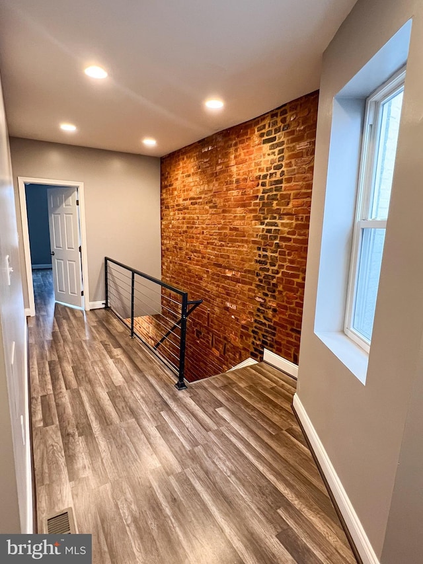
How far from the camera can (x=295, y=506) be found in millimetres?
1615

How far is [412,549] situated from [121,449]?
5.28ft

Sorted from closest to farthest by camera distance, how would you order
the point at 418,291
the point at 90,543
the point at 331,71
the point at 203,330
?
the point at 418,291 < the point at 90,543 < the point at 331,71 < the point at 203,330

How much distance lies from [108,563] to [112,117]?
3595 millimetres

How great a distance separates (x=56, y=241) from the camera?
533 centimetres

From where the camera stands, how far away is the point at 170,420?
230 centimetres

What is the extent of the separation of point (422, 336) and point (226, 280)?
112 inches

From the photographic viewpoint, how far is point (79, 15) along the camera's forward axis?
5.49 ft

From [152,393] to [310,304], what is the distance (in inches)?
61.1

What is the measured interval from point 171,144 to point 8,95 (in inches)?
81.7

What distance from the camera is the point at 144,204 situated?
5.29m

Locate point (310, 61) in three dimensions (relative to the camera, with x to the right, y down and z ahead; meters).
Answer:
(0.68, -1.52, 2.09)

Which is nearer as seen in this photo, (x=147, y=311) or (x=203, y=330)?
(x=203, y=330)

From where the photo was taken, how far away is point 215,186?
12.9 feet

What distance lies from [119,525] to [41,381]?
1728 millimetres

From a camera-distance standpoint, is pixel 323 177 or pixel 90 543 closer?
pixel 90 543

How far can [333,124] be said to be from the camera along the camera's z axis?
6.04 ft

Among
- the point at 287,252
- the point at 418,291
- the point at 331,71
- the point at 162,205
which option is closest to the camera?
the point at 418,291

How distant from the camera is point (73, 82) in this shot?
243 centimetres

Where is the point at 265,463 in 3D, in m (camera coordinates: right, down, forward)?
(0.34, 1.14, 1.90)

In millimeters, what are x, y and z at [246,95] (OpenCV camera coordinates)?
(310, -1633, 2648)

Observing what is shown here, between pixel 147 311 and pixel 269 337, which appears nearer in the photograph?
pixel 269 337

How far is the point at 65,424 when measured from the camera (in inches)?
87.6
